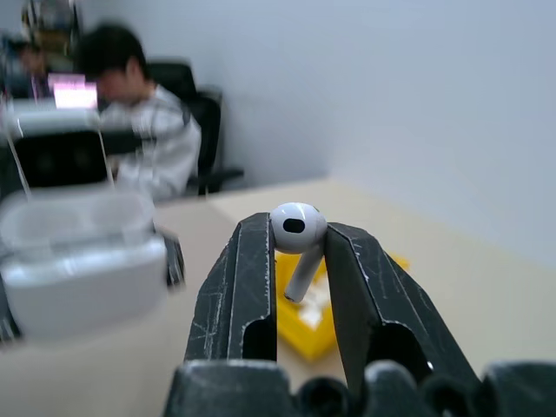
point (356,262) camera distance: 7 cm
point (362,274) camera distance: 7 cm
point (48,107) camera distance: 17 cm
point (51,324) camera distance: 11 cm
